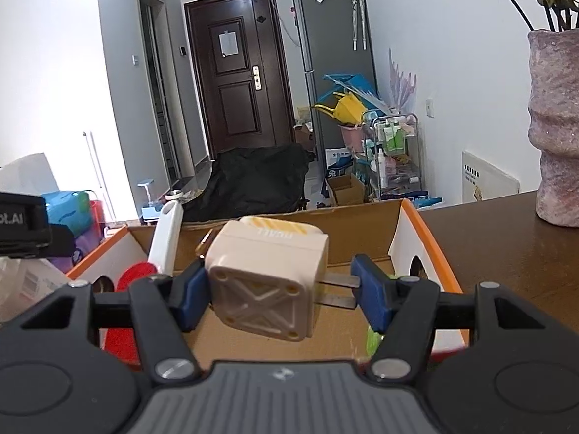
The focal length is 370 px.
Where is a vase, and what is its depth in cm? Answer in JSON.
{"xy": [575, 99], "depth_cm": 30.6}
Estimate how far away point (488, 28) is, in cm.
95.5
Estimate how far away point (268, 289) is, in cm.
11.6
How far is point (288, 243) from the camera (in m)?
0.13
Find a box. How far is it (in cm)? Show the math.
Pixel: (345, 191)
Edge pixels: (328, 192), (364, 188)
Size in pixels = sqrt((364 - 328)**2 + (192 - 188)**2) = 36 px
Actual size ~ 22.4 cm
Depth = focal length * actual size / size in pixels = 370 * 22.4 / 36 = 230.2 cm
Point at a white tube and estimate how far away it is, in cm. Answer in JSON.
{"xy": [166, 231], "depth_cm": 37.3}
